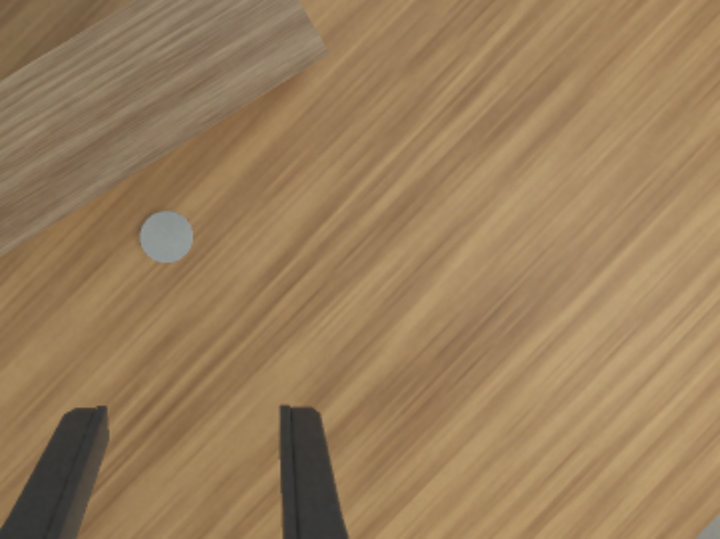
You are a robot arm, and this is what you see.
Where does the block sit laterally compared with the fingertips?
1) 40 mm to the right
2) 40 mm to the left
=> 2)
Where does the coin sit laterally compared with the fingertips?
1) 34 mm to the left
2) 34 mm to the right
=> 1)
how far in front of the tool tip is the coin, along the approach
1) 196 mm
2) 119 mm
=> 1)
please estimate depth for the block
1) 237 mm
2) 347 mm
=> 1)
